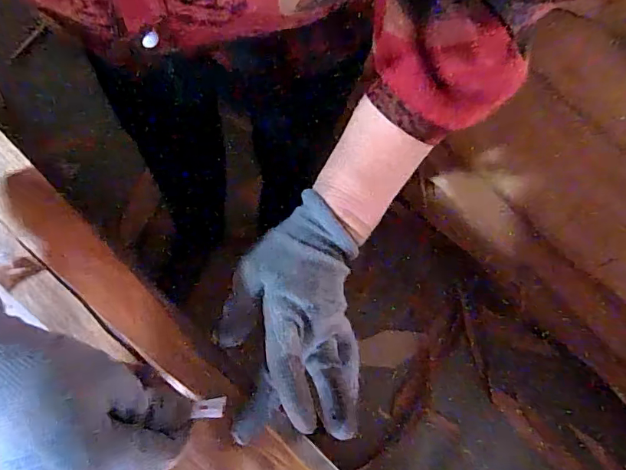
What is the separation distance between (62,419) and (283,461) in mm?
150

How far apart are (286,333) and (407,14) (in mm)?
213

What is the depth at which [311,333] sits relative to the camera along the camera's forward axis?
0.972 ft

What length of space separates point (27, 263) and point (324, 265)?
210 millimetres

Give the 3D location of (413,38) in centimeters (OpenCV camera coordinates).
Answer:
(6.1, -12.0, 30.5)

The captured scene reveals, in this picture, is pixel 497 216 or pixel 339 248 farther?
pixel 497 216

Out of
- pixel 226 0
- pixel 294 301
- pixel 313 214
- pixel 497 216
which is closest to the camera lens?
pixel 226 0

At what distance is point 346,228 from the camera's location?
1.058 feet

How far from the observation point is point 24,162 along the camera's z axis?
342 millimetres

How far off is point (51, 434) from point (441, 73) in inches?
11.76

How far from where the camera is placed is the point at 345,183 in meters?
0.334

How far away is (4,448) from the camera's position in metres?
0.195

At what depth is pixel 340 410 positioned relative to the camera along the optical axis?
0.272 meters

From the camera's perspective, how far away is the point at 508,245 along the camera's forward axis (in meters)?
0.892

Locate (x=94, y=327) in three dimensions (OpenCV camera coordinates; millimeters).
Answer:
(-151, 65, 299)

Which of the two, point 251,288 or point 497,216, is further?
point 497,216

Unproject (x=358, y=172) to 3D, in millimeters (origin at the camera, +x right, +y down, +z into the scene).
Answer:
(30, -42, 331)

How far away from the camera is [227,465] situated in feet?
0.901

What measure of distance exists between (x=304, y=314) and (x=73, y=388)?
0.470 ft

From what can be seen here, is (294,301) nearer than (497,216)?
Yes

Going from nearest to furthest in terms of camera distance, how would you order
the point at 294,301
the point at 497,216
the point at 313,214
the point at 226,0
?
the point at 226,0, the point at 294,301, the point at 313,214, the point at 497,216

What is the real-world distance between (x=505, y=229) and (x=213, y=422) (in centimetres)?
75.8

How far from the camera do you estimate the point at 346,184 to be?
334mm
